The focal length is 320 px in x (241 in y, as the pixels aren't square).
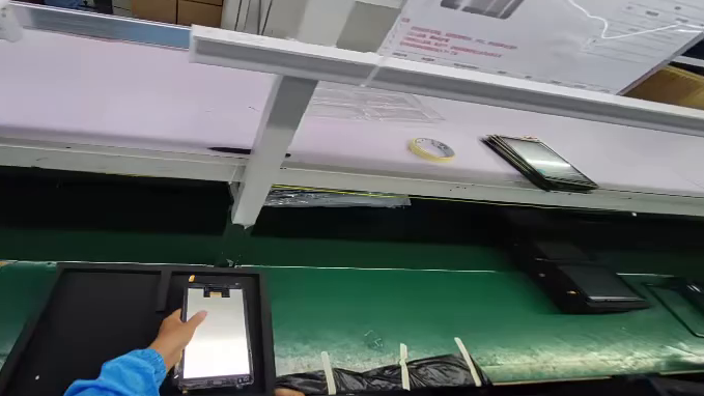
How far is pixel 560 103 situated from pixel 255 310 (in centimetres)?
65.2

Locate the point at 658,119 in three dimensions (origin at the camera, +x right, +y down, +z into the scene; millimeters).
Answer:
(332, -122, 475)

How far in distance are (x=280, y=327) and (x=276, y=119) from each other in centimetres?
66.4

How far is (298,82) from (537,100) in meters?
0.249

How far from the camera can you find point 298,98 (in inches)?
13.75

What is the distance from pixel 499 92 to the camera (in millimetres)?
373

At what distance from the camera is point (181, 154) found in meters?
0.411

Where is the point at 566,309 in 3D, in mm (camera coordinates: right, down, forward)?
(591, 425, 1202)

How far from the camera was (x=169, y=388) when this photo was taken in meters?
0.461

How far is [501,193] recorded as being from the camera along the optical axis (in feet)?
2.312

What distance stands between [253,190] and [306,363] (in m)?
0.553

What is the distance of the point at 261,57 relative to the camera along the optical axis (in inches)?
10.16

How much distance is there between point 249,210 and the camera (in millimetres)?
528

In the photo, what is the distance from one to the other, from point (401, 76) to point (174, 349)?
1.885 feet

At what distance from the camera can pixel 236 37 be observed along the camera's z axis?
0.795 feet

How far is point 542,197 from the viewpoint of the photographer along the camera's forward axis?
760 millimetres

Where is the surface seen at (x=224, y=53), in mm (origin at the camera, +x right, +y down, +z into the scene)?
(-106, -162, 244)
